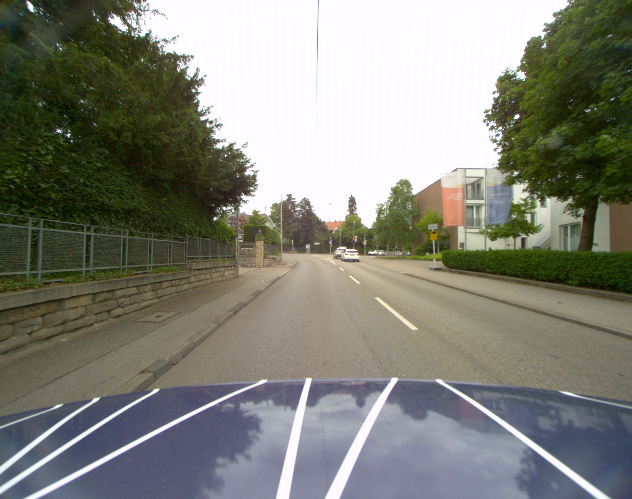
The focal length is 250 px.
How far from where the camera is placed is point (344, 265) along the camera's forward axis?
73.0ft

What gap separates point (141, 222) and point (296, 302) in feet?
15.2

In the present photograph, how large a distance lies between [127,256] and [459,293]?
10510 mm

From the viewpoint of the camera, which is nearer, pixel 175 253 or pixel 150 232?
pixel 150 232

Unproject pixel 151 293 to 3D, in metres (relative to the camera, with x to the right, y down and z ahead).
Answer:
(-4.03, 1.06, 6.09)

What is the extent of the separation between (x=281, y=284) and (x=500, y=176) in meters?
17.2

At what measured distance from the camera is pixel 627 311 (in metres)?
6.58

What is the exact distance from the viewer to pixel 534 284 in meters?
10.2

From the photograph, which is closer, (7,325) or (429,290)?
(7,325)

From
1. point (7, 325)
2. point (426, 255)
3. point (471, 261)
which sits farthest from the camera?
point (426, 255)

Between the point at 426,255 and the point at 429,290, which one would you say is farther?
the point at 426,255

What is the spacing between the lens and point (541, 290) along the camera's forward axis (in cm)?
959

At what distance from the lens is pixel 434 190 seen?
34161 millimetres

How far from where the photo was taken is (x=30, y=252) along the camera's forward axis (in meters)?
3.77

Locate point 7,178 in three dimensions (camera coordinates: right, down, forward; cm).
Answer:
(-411, -94, 328)

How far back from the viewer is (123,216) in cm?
529

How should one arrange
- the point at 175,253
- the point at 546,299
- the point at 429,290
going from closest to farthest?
the point at 175,253 → the point at 546,299 → the point at 429,290

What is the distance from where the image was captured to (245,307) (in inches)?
275

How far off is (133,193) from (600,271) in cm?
1315

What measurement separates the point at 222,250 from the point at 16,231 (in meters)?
7.58

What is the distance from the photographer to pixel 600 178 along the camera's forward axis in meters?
9.03

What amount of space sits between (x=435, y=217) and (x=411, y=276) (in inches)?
656

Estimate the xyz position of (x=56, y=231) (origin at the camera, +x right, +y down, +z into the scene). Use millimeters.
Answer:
(-4330, -289, 4118)
